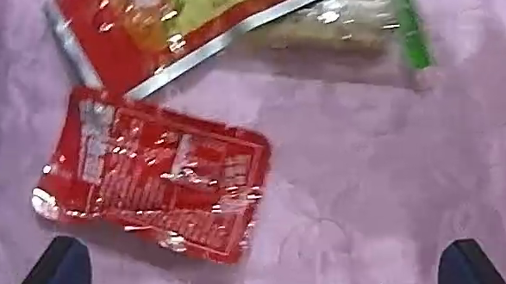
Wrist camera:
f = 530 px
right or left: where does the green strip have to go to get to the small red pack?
Left

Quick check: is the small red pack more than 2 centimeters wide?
Yes

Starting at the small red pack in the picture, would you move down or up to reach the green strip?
Up

